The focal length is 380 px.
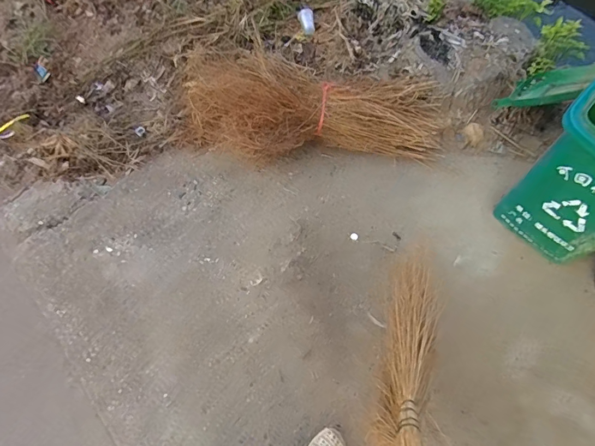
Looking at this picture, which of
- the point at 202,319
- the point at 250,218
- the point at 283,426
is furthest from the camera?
the point at 250,218

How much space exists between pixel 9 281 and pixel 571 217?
5.876ft

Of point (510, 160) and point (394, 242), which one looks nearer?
point (394, 242)

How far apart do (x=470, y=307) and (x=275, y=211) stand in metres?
0.709

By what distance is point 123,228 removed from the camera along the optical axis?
132.6cm

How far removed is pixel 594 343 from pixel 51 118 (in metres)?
2.163

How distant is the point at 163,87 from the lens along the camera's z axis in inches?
64.60

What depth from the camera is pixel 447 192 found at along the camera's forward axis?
1.422m

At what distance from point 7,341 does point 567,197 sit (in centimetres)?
176.8

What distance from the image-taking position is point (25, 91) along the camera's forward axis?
166.1 centimetres

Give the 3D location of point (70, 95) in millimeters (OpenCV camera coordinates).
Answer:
(-975, -549, 1637)

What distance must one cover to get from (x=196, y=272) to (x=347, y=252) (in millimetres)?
510

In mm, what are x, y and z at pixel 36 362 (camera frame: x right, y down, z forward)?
(-812, 436, 1189)

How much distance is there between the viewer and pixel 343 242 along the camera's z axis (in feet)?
4.320

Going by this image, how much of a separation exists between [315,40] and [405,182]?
791 millimetres

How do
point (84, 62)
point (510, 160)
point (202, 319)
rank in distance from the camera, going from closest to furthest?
point (202, 319) < point (510, 160) < point (84, 62)

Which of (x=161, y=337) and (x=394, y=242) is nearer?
(x=161, y=337)

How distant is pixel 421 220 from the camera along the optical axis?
136.4 centimetres

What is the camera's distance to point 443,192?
1421mm

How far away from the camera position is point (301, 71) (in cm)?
143.7

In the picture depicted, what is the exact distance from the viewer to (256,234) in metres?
1.324

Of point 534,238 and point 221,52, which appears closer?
point 534,238

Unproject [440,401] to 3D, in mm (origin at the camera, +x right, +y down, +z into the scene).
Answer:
(426, 531, 1134)
